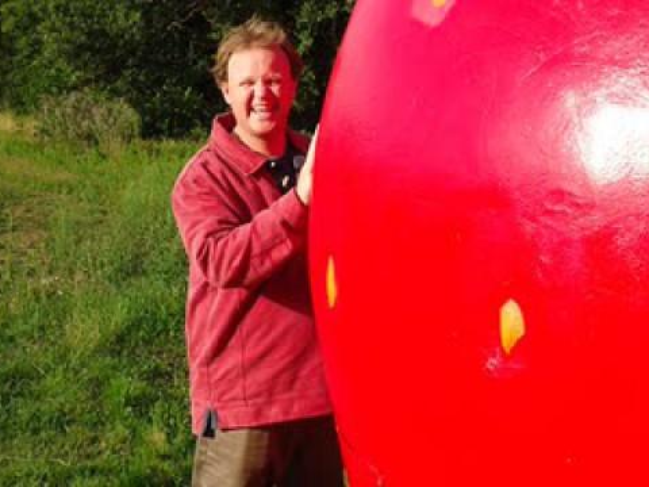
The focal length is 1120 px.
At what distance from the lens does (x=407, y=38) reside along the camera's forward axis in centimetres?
175

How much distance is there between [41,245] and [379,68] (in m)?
7.67

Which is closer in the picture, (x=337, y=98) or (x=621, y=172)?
(x=621, y=172)

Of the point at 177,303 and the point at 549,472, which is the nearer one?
the point at 549,472

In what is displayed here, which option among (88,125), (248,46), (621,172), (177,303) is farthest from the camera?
(88,125)

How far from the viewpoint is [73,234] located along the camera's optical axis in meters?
9.32

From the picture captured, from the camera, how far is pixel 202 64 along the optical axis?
1761cm

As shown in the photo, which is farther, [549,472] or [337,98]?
[337,98]

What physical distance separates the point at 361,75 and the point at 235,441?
1155 millimetres

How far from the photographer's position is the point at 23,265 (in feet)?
27.2

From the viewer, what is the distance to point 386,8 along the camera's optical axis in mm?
1860

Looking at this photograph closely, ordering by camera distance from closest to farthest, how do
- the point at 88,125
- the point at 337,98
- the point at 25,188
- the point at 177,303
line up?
the point at 337,98 → the point at 177,303 → the point at 25,188 → the point at 88,125

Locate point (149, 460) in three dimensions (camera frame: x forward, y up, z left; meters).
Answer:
(4.57, -0.88, 0.71)

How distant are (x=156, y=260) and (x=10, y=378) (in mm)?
2322

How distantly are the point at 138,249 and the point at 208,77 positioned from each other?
31.7ft

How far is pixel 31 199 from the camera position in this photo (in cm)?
1156

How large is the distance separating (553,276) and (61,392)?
4.23 metres

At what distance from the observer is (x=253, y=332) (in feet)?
8.65

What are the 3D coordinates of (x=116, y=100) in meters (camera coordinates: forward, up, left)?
(16.94, 2.14, 3.11)

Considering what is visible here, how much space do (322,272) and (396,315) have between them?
0.27 metres

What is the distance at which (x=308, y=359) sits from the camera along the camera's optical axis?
2.65 metres

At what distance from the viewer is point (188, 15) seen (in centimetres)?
1740

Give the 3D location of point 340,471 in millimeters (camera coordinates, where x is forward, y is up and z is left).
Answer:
(2914, -590, -40)
